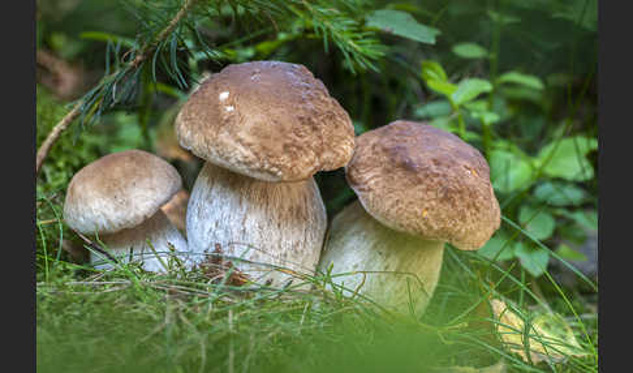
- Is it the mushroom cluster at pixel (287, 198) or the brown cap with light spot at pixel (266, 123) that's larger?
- The mushroom cluster.
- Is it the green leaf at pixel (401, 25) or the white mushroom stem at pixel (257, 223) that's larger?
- The white mushroom stem.
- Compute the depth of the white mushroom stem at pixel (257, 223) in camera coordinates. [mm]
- ~347 mm.
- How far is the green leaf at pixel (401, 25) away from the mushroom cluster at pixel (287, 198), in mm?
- ~148 mm.
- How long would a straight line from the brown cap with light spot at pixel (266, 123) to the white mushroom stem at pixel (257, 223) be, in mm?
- ~66 mm.
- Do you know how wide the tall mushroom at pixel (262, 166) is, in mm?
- ~93 mm.
